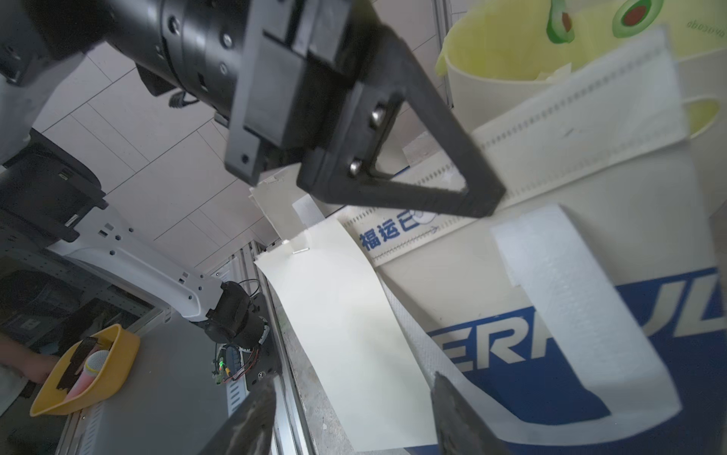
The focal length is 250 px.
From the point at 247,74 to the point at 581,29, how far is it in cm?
42.3

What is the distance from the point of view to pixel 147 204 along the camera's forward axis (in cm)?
62.2

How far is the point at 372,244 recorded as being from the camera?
146 millimetres

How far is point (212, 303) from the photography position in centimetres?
42.9

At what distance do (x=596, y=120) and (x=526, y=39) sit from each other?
1.053 ft

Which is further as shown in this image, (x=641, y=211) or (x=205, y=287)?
(x=205, y=287)

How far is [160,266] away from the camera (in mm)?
360

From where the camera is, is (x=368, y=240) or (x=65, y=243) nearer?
(x=368, y=240)

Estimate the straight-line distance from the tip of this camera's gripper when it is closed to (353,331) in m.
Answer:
0.063

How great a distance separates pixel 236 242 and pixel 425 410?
28.55 inches

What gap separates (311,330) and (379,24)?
0.151 m

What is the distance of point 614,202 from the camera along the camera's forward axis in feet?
0.348

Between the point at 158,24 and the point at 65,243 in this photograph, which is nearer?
the point at 158,24

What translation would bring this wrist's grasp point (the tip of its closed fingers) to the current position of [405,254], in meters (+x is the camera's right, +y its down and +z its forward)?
(0.030, -0.043, 0.050)

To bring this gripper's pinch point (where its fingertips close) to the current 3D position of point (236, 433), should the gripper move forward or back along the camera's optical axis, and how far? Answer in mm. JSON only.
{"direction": "back", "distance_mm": 28}

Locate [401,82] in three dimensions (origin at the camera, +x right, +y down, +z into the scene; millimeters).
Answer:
(19, -58, 100)

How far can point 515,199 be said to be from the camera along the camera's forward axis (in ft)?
0.381

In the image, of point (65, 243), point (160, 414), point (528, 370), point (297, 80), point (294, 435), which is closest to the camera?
point (297, 80)

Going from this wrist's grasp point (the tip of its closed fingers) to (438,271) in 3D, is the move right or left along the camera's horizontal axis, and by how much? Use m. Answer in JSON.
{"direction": "right", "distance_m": 0.048}

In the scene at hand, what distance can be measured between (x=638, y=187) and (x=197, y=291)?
48.0 centimetres

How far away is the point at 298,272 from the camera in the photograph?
0.525 ft

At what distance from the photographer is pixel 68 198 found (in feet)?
0.917

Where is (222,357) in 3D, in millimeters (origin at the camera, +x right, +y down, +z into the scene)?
(-269, 223, 527)

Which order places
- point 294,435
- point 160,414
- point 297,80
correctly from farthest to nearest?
point 160,414 > point 294,435 > point 297,80

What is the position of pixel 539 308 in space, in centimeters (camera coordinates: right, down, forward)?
(9.2, 3.0, 12.4)

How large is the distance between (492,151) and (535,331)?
91 mm

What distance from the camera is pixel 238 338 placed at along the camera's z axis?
1.546ft
